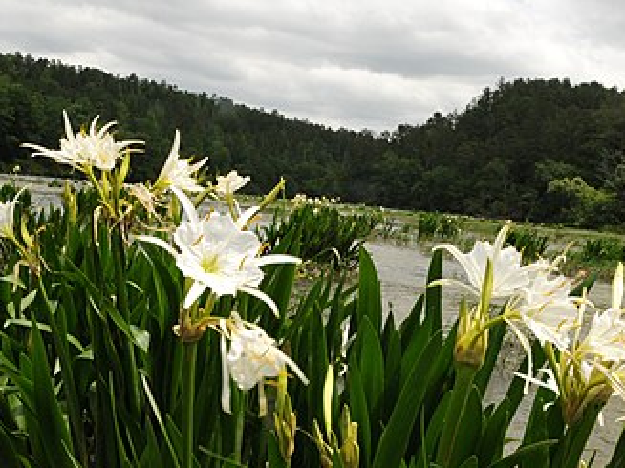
Measured point to point, the green stem at (x=188, y=436) and point (x=249, y=354) are two hundred five millimetres apart.
Seen from the camera, the flower bud at (x=350, y=446) lies at a depth of one thousand two hundred forty-eight millimetres.
In the real scene, the white lily flower at (x=218, y=255) and the white flower cluster at (x=581, y=340) are separated by four hundred ten millimetres, point to point.
The green stem at (x=188, y=436) has a depth from the camera of one thousand two hundred seventy-one millimetres.
